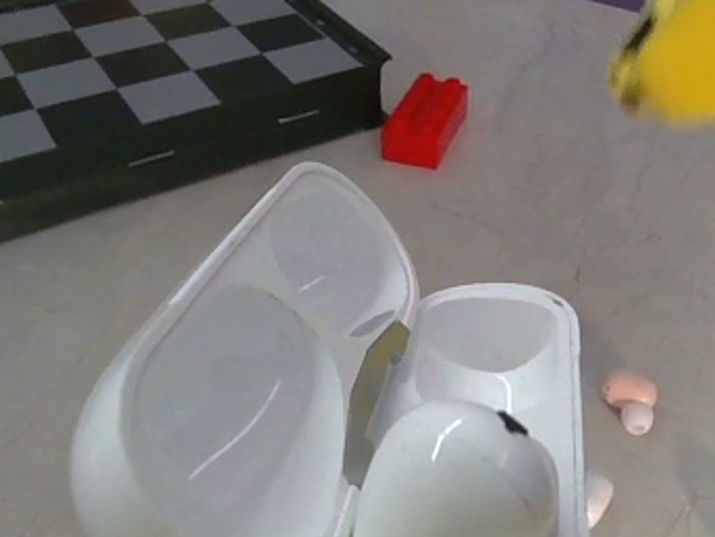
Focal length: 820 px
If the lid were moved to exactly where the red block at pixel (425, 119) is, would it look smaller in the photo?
yes

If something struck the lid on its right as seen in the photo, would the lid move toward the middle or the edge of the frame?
the edge

